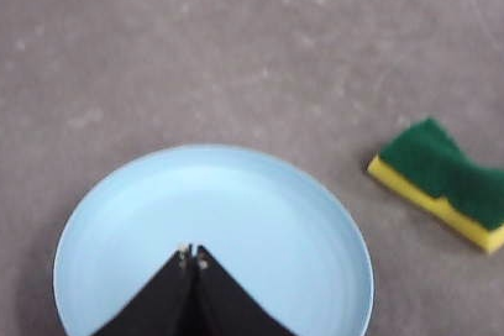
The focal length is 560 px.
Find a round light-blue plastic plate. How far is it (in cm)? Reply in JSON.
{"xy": [274, 227], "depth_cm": 39.7}
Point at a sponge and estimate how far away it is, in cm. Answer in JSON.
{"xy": [486, 203], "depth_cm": 38.5}
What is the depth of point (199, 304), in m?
0.10
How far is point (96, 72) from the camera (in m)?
0.53
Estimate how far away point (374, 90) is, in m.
0.52
